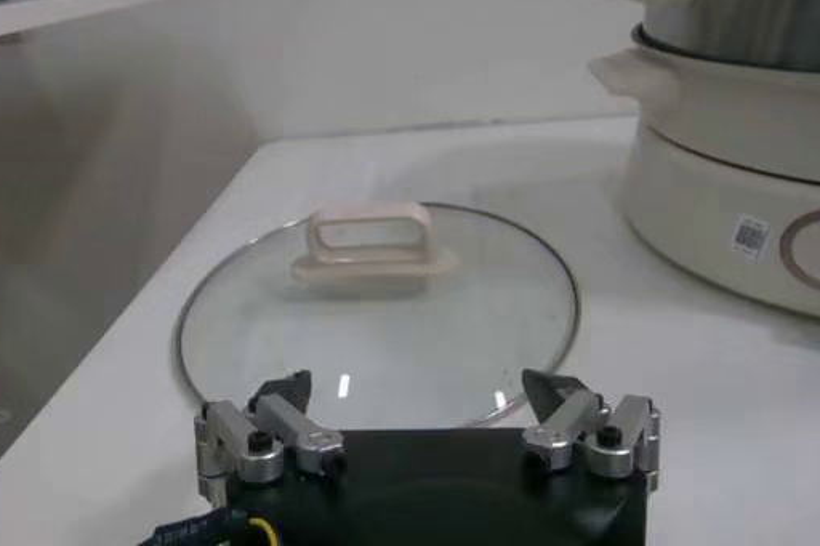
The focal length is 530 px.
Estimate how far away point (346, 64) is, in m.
0.677
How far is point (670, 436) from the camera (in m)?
0.264
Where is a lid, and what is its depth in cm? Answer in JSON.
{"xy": [409, 300], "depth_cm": 37.8}
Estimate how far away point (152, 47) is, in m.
0.682
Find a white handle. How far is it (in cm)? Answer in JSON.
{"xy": [630, 74], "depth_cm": 35.1}
